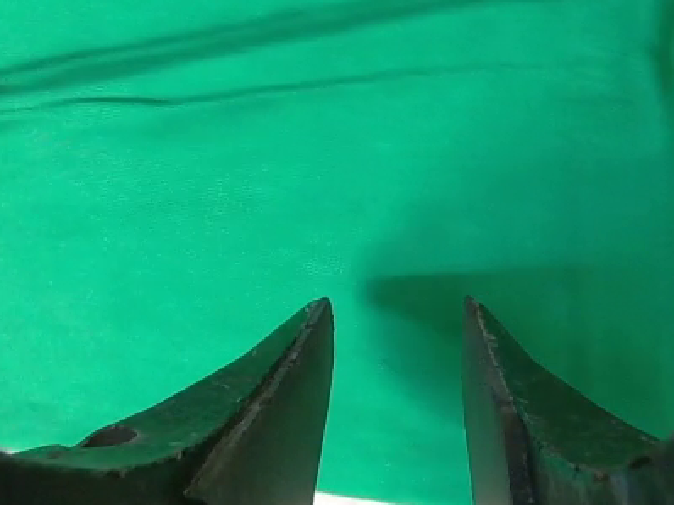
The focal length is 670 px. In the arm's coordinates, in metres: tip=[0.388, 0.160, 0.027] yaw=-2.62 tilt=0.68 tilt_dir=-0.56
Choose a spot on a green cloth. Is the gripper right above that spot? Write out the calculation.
Green cloth: pixel (195, 87)
Spot straight below the gripper: (411, 303)
Offset right in the picture: about -0.054 m
Offset up in the picture: about 0.049 m
Picture right, in the arm's axes = (cos(yaw), sin(yaw)) = (cos(-2.62), sin(-2.62)) = (-0.867, -0.498)
Picture up, in the arm's axes = (-sin(yaw), cos(yaw)) = (0.498, -0.867)
Move = offset right * picture right + offset up * picture up = -0.054 * (-0.867, -0.498) + 0.049 * (0.498, -0.867) = (0.071, -0.016) m
Goal = tip + move = (0.388, 0.160) + (0.071, -0.016) = (0.459, 0.144) m
Distance to move = sqrt(0.071^2 + (-0.016)^2) = 0.073 m
Lined up (within 0.02 m)? 0.073 >= 0.02, so no
